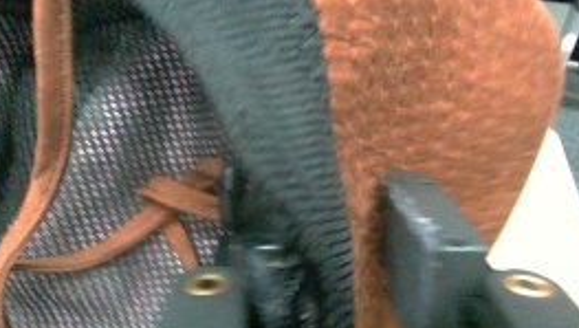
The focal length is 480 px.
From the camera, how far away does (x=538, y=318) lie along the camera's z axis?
6.3cm

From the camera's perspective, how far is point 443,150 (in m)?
0.104

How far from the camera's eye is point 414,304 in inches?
3.04

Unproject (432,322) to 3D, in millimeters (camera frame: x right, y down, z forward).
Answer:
(22, 25, 73)

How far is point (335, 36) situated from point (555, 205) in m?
0.406

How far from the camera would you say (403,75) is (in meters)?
0.102

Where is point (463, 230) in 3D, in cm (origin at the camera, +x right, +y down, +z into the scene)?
(2.8, 1.1, 7.6)

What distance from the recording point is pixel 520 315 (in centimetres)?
6.3

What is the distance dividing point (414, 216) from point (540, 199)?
39.7 cm

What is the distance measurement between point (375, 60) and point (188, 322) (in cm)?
5.5

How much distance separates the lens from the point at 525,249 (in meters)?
0.371

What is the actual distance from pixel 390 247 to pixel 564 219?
379mm

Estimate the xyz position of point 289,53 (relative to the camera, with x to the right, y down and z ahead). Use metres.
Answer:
(0.000, -0.019, 0.082)

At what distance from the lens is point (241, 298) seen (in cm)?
7.1

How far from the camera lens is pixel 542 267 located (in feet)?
1.170

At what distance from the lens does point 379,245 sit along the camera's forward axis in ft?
0.306
